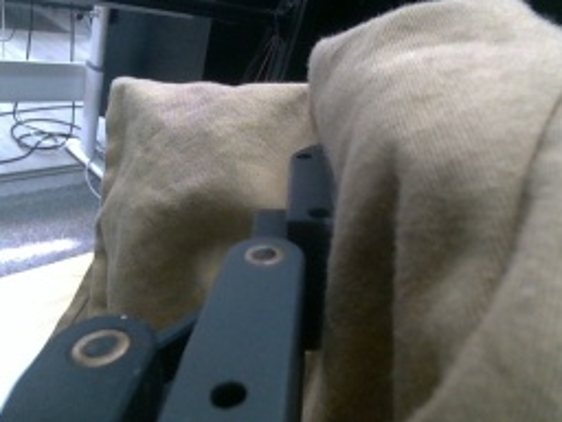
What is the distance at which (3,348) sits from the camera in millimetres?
405

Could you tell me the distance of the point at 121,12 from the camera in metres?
1.977

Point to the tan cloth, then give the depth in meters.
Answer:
[501, 242], 0.056 meters

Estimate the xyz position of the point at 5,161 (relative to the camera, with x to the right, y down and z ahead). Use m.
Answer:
(-1.052, -0.187, 1.890)

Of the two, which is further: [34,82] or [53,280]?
[34,82]

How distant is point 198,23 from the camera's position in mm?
1760

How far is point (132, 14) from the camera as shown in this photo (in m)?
1.964

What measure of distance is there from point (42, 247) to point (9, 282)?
1.207 meters

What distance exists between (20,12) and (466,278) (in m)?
2.870

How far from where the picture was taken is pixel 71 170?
1988mm

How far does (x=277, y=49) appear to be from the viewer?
5.705 ft

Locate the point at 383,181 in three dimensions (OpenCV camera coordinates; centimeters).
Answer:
(1.5, -0.4, 7.0)

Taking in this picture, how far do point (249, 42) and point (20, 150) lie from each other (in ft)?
3.371

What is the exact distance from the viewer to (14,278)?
0.484 metres

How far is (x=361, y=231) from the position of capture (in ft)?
0.244

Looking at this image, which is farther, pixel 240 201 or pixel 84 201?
pixel 84 201

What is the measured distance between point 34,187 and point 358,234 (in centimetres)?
200.5

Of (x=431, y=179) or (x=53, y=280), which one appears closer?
(x=431, y=179)
